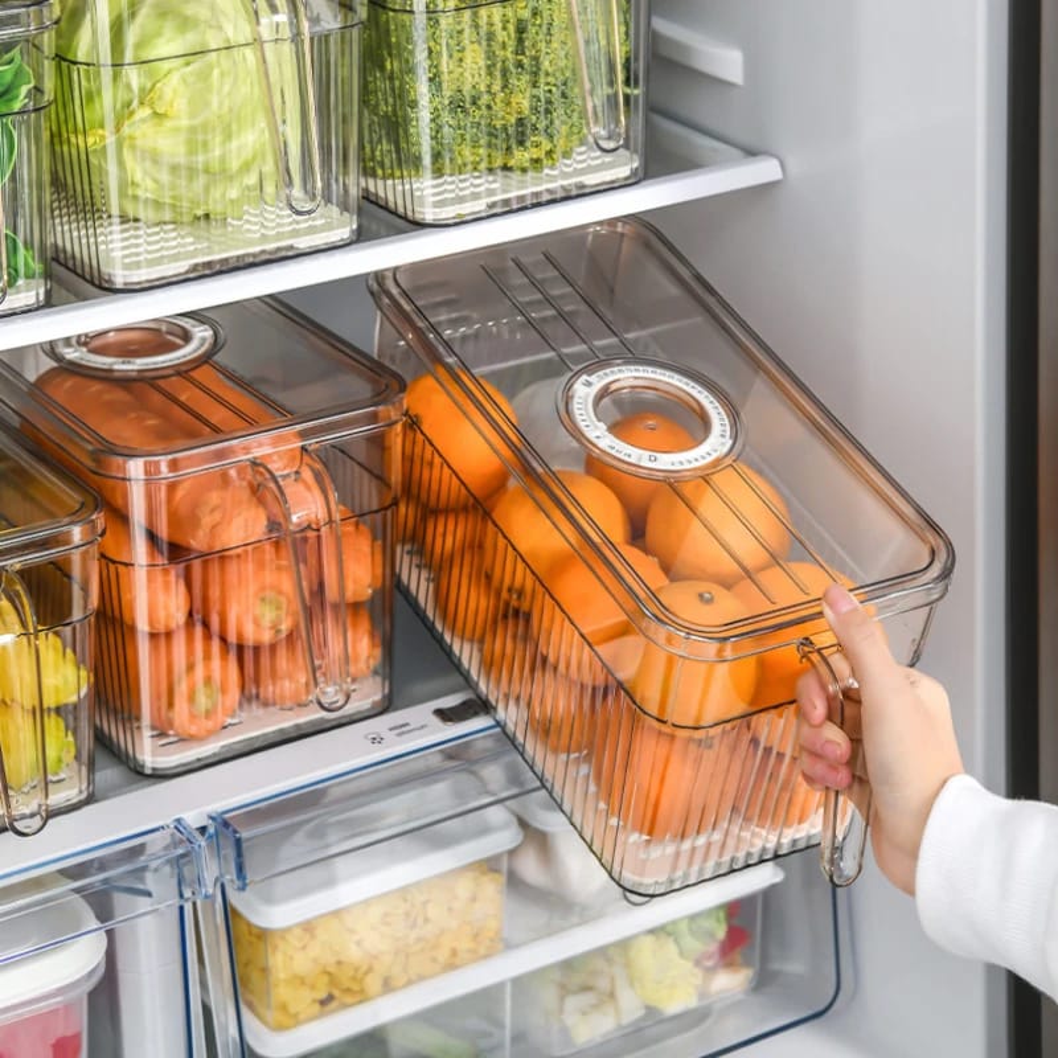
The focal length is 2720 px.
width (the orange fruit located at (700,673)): 0.065 metres
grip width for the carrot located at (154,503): 0.043 metres
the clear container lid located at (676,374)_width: 0.129 metres
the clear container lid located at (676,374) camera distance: 1.270 metres
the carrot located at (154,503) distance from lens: 1.164 metres
